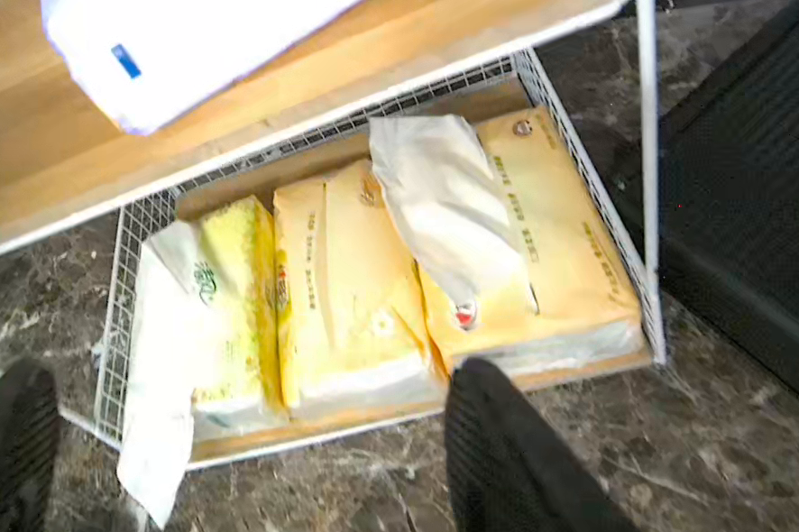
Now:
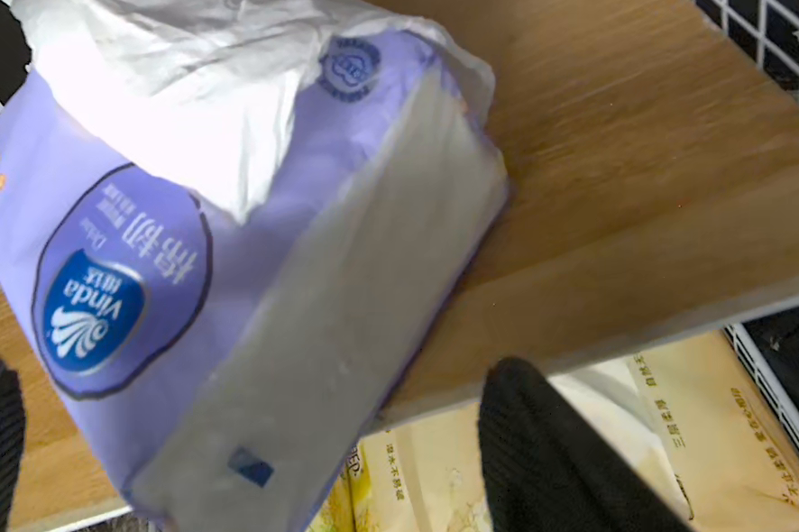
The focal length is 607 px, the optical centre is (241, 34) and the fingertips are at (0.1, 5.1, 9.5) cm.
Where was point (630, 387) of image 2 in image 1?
[503, 221]
